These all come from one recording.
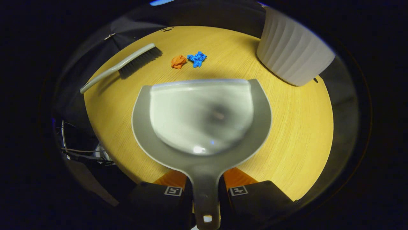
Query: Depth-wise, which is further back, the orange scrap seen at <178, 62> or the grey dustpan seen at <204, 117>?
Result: orange scrap
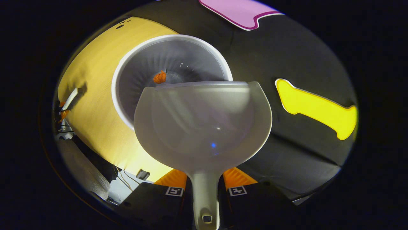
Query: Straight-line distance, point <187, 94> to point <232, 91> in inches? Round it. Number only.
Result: 3
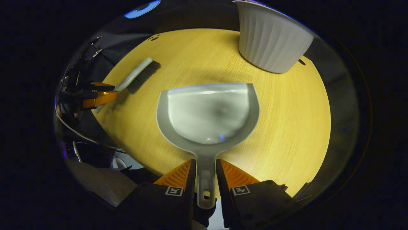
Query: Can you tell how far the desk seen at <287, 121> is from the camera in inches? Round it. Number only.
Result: 8
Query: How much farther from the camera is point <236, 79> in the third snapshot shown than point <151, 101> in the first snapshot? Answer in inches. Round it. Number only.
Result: 3
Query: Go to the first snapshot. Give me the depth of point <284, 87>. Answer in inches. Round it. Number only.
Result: 7
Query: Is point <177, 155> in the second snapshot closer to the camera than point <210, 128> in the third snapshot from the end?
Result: Yes.
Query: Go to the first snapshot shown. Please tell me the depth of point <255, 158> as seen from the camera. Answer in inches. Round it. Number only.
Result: 5
